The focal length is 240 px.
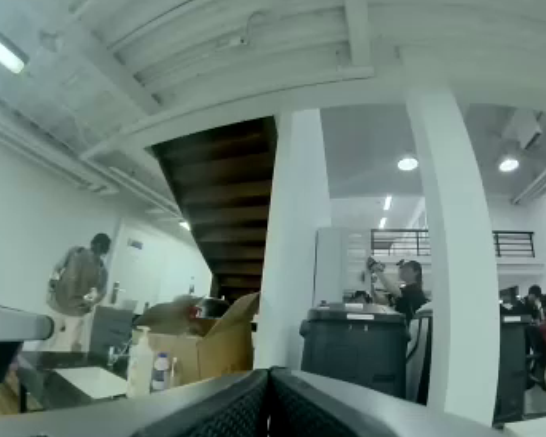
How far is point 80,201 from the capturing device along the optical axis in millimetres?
2640

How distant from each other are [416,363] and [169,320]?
5.056 ft

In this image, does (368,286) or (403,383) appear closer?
(403,383)

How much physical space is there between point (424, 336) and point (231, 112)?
2001 mm

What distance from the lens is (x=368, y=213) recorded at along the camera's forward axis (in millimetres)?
7112

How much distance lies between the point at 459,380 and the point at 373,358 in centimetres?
44.1

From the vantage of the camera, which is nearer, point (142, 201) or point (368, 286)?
point (368, 286)

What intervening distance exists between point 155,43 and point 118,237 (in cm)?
268.5

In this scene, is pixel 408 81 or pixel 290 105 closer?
pixel 408 81

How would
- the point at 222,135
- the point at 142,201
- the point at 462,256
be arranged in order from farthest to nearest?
the point at 142,201, the point at 222,135, the point at 462,256

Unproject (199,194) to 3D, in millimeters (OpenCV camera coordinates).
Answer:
(-801, -269, 2575)

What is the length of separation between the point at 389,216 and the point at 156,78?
23.314 ft

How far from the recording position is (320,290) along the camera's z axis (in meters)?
2.239

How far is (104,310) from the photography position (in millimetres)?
1631

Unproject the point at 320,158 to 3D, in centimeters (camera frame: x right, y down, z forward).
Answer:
(61.1, -78.5, 303.9)

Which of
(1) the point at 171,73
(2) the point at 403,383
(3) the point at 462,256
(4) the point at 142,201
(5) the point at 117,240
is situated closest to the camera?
(3) the point at 462,256

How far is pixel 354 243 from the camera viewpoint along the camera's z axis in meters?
2.351

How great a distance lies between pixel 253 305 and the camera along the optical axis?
1.282 metres

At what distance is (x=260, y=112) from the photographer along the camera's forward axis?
5.626 ft

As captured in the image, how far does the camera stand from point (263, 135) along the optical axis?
2014 mm

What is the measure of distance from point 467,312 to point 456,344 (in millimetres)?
126

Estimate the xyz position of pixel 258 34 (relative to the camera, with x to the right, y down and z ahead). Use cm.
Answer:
(-9.5, -122.6, 140.2)

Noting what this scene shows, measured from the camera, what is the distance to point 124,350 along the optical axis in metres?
1.290
